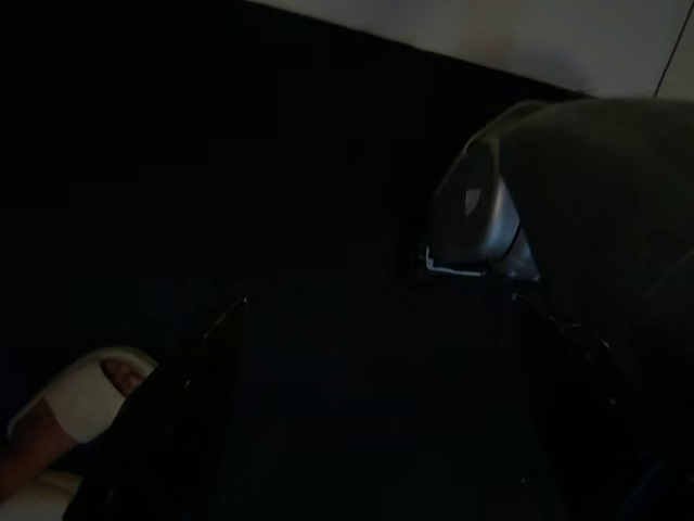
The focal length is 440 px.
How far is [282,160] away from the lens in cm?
55.3

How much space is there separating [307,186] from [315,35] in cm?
18.5

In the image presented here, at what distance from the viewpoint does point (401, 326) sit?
581 millimetres

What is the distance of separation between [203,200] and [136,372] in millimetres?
237

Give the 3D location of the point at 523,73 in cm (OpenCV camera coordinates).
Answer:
(22.5, -24.0, 55.1)

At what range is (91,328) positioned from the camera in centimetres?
57.9

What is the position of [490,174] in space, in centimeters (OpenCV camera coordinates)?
(8.0, -4.9, 24.3)

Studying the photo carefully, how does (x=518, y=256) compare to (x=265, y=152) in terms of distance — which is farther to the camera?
(x=265, y=152)

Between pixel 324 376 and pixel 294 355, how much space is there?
0.050 m

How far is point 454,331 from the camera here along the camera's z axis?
1.908 ft

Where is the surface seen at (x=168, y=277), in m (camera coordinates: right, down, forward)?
(-0.236, 0.021, 0.571)

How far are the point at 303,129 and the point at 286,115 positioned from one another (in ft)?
0.088

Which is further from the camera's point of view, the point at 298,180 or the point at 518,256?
the point at 298,180

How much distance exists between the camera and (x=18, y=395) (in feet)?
1.943

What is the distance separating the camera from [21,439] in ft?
1.779

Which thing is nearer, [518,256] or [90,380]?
[518,256]

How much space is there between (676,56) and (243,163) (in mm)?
571

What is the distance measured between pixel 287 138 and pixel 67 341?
15.92 inches

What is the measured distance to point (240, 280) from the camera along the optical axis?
57.4 centimetres

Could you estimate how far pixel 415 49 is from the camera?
536 mm

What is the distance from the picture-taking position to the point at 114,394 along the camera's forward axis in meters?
0.536
